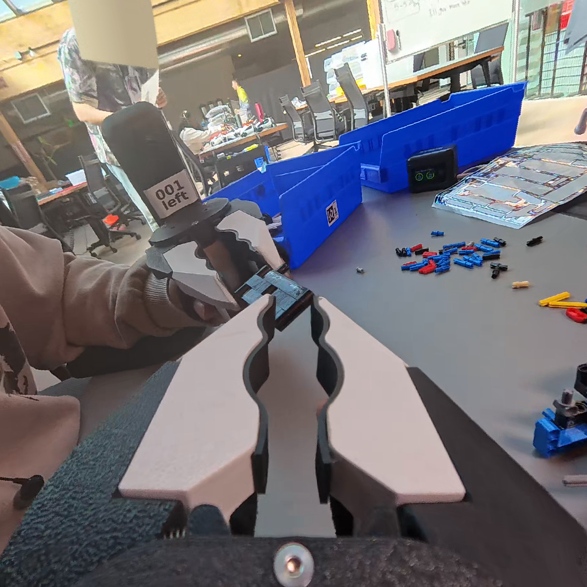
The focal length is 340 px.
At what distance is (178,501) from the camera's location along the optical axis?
0.058 metres

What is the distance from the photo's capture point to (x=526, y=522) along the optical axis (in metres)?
0.054

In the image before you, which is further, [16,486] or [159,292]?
[159,292]

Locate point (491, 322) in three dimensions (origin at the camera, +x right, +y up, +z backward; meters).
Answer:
(0.161, -0.026, -0.274)

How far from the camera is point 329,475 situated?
70 mm

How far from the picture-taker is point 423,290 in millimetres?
343

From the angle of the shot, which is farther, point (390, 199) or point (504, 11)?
point (504, 11)

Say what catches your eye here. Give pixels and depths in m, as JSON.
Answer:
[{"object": "sticker sheet", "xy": [534, 188], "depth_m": 0.443}, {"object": "panel", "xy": [272, 284], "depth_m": 0.177}]

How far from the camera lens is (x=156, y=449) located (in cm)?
6.8

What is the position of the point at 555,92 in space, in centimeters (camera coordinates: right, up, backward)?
(313.2, 236.9, -434.9)

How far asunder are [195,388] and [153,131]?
241 millimetres

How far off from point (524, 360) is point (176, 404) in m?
0.242

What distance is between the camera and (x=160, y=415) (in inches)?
2.99

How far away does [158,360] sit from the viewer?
37.4 centimetres

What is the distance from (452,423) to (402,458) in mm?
17

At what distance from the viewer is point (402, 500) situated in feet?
0.192

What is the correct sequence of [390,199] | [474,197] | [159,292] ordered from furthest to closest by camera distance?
[390,199], [474,197], [159,292]

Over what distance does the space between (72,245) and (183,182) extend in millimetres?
5136
